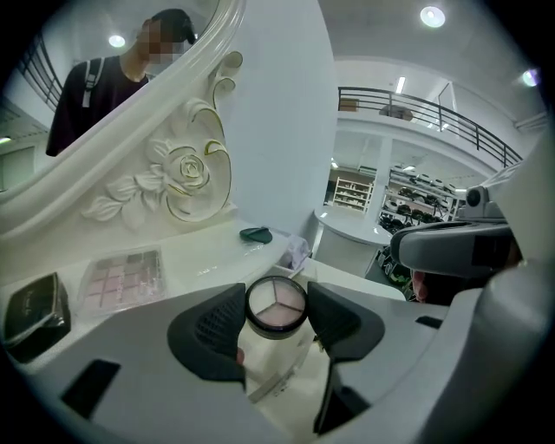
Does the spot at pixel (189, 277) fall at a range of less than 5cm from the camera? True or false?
False
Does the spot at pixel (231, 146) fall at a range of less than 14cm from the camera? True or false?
False
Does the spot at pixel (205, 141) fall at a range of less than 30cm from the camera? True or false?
True
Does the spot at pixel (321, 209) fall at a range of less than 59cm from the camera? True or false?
False
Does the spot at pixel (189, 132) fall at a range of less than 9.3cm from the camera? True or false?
False
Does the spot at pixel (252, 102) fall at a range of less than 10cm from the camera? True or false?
False
